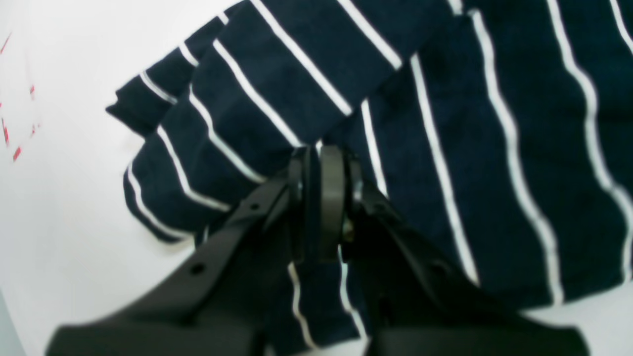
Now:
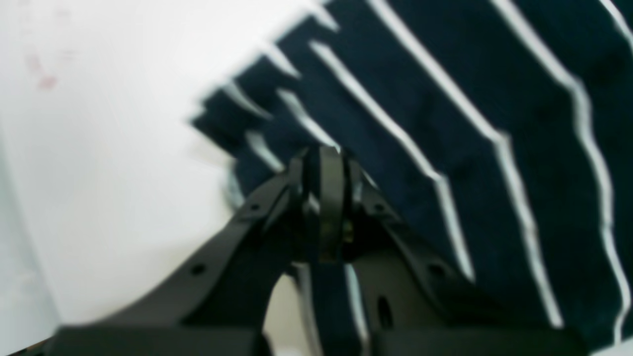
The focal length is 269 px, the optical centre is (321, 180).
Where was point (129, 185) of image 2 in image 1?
[83, 249]
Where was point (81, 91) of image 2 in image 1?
[38, 158]
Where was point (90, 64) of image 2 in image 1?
[46, 132]
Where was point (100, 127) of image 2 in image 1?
[55, 192]
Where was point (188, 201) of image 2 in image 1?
[139, 263]
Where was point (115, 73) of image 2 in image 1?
[69, 140]
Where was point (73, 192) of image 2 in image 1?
[29, 258]
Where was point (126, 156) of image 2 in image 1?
[79, 220]
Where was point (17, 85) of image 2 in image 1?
out of view
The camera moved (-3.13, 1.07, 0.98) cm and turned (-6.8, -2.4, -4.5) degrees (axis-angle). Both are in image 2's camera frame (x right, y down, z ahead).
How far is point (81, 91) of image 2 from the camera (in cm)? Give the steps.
In image 1: (38, 158)
Lens distortion: too large to triangulate
Depth ≈ 24.3 cm
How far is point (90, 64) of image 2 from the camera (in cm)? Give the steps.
In image 1: (46, 132)
Lens distortion: small
Without the rotation = (46, 132) rotated by (6.8, 2.4, 4.5) degrees = (65, 80)
Disparity in x = 65 - 90 = -25 px
Pixels from centre = 65 - 321 = -256 px
Depth = (focal length × move right - pixels from centre × move ahead) / disparity = (269 × (-3.13) - (-256) × 0.98) / (-25) = (-841.97 - (-250.88)) / (-25) = -591.09 / (-25) = 23.6 cm
